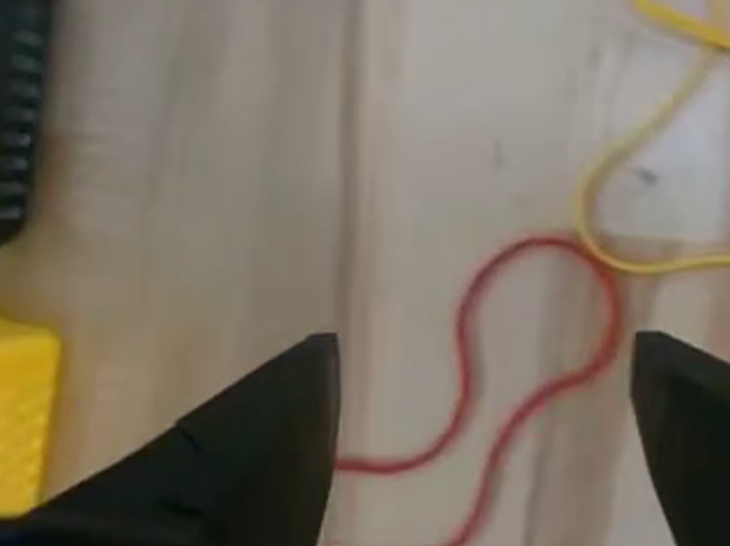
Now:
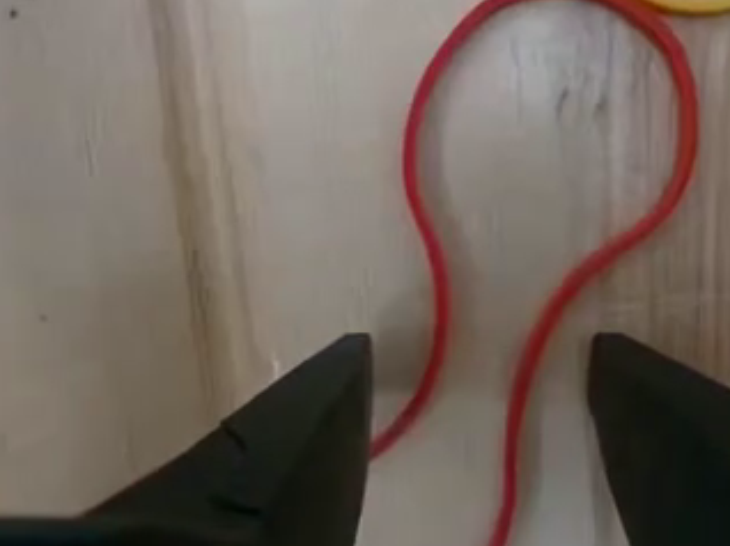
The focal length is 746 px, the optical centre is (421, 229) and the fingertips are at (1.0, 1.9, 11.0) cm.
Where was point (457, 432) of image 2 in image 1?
[463, 458]
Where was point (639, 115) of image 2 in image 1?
[588, 318]
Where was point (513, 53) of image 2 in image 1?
[527, 271]
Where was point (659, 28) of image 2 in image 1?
[607, 275]
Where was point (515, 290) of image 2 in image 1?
[507, 392]
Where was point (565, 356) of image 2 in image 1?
[529, 431]
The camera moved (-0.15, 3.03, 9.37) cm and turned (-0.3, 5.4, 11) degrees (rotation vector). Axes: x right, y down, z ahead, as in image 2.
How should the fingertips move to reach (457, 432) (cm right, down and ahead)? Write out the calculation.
In image 1: (463, 458)
Lens distortion: small
Without the rotation = (463, 458) rotated by (0.3, -5.4, -11) degrees = (435, 447)
Parallax in x = 435 − 457 = -22 px
Pixels from centre = 435 − 421 = 14 px
Depth = (focal length × move right − pixels from centre × move ahead) ÷ parallax = (746 × (-0.15) − 14 × 9.37) ÷ (-22) = (-111.9 − 131.18) ÷ (-22) = -243.08 ÷ (-22) = 11.0 cm
Right of the camera = (x − centre x) × depth ÷ focal length = (457 − 421) × 11.0 ÷ 746 = 0.5 cm
Down from the camera = (y − centre y) × depth ÷ focal length = (432 − 229) × 11.0 ÷ 746 = 3.0 cm
From the fingertips = (right, down, depth) − fingertips = (0.5, 3.0, 11.0) − (1.0, 1.9, 11.0) = (-0.5, 1.1, 0.0) cm
Between the fingers? maybe
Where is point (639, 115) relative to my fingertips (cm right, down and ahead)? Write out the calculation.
In image 1: (588, 318)
Lens distortion: small
Without the rotation = (588, 318) rotated by (0.3, -5.4, -11) degrees = (529, 286)
Parallax in y = 286 − 115 = 171 px
Pixels from centre = 286 − 229 = 57 px
Depth = (focal length × move down − pixels from centre × move ahead) ÷ parallax = (746 × 3.03 − 57 × 9.37) ÷ 171 = (2260.38 − 534.09) ÷ 171 = 1726.29 ÷ 171 = 10.1 cm
Right of the camera = (x − centre x) × depth ÷ focal length = (639 − 421) × 10.1 ÷ 746 = 3.0 cm
Down from the camera = (y − centre y) × depth ÷ focal length = (115 − 229) × 10.1 ÷ 746 = -1.5 cm
From the fingertips = (right, down, depth) − fingertips = (3.0, -1.5, 10.1) − (1.0, 1.9, 11.0) = (2.0, -3.4, -0.9) cm
Between the fingers? no
